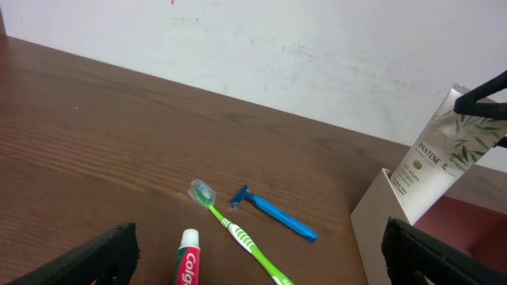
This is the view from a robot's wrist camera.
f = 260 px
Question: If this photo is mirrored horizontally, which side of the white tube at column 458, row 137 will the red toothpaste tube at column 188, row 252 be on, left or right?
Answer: right

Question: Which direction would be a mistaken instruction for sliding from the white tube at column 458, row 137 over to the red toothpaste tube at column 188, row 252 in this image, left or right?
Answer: right

